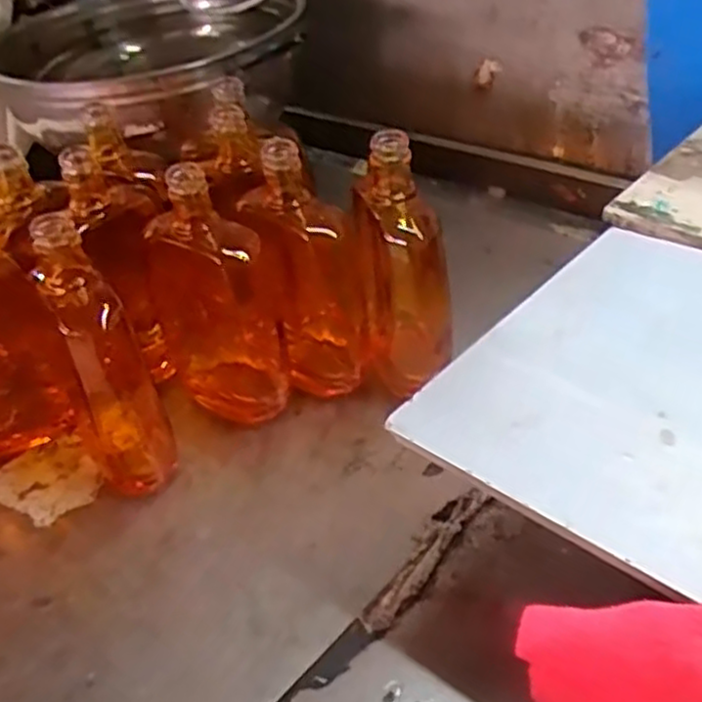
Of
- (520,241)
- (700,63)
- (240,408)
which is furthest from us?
(520,241)

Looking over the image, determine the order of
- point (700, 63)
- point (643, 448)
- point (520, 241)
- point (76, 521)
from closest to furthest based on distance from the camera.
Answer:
1. point (643, 448)
2. point (76, 521)
3. point (700, 63)
4. point (520, 241)

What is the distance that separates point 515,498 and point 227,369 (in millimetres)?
288

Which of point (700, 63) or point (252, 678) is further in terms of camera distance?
point (700, 63)

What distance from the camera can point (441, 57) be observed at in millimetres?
782

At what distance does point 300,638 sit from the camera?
1.393 feet

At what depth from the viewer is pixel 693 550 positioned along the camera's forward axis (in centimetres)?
30.6

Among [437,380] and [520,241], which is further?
[520,241]

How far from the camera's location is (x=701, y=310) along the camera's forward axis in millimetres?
419

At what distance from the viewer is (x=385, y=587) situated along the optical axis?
450mm

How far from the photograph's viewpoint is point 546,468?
1.138 feet

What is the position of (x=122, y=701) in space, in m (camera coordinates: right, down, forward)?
(-0.123, 0.188, 0.400)

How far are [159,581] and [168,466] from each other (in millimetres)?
90

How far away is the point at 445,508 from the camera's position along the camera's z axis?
490 mm

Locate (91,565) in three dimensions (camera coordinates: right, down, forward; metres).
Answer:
(-0.167, 0.138, 0.479)

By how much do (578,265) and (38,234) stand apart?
0.33m

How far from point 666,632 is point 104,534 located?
1.200 ft

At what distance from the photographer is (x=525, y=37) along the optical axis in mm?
716

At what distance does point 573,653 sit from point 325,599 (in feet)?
0.61

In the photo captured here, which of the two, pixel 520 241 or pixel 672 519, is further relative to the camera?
pixel 520 241

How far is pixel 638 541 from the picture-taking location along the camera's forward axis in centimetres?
31.2

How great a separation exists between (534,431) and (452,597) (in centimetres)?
13.1

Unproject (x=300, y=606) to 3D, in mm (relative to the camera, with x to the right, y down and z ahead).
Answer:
(-30, 151, 440)
